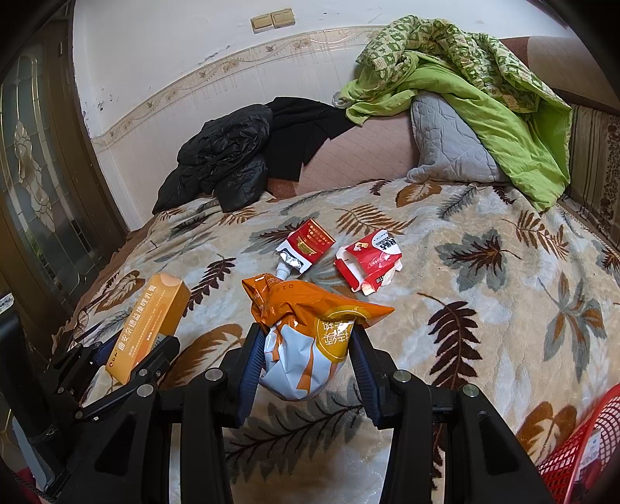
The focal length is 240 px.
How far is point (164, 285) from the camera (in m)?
0.179
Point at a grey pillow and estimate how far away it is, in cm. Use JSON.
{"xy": [450, 144], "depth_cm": 46.0}
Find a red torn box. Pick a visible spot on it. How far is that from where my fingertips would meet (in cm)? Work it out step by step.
Where the fingertips would meet: at (307, 333), depth ≈ 12.9 cm
Red torn box: at (310, 244), depth ≈ 36.5 cm
Ahead = object depth - fingertip depth = 36.5 - 12.9 = 23.6 cm
Right of the fingertips ≈ 0.6 cm
Down from the fingertips ≈ -7.2 cm
Straight-line distance = √(ahead² + right² + down²) = √(23.6² + 0.6² + (-7.2)²) = 24.7 cm
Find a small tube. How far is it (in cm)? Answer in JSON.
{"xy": [285, 270], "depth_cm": 35.6}
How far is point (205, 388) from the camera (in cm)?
6.9
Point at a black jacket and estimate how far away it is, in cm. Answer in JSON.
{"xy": [225, 167], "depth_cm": 63.3}
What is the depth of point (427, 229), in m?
0.353
